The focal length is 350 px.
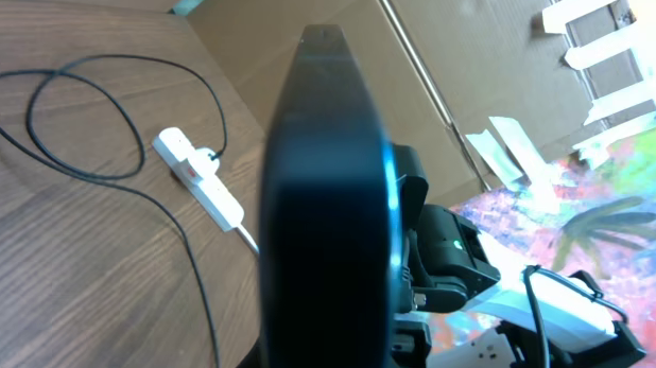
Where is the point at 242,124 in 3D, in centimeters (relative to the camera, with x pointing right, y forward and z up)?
(-21.6, 86.9, 15.0)

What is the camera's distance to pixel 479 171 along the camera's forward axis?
0.924 metres

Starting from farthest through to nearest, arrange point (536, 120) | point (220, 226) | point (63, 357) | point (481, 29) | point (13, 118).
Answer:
point (536, 120)
point (481, 29)
point (220, 226)
point (13, 118)
point (63, 357)

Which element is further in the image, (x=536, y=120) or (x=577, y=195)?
(x=577, y=195)

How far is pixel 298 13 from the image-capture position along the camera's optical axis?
2.727 ft

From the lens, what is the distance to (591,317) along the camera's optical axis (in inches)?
13.49

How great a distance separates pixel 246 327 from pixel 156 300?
0.552ft

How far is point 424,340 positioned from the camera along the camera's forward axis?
209 millimetres

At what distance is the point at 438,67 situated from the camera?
2.748 feet

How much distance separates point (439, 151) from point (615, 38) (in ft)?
1.460

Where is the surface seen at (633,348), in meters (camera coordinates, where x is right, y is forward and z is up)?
(0.302, 0.342, -0.163)

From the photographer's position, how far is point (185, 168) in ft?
1.847

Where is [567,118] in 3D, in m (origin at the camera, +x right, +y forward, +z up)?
(0.586, 0.841, 0.161)

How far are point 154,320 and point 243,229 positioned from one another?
250 mm

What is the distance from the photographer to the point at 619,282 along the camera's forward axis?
0.993 m

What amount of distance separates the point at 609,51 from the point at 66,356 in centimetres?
110.6

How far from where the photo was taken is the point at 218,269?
568mm

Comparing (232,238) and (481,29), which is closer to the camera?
(232,238)

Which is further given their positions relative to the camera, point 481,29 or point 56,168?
point 481,29

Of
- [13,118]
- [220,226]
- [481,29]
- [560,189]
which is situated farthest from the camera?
[560,189]

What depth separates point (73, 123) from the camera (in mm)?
463

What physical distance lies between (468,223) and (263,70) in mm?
736

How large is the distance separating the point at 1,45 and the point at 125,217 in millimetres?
264
